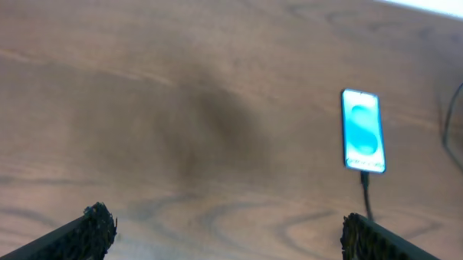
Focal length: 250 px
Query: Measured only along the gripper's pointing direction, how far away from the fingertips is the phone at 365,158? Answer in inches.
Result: 12.0 inches.
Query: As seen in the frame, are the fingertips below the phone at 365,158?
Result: Yes.
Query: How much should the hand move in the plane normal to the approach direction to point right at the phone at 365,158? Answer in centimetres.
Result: Right: 23.9 centimetres / down: 15.1 centimetres.
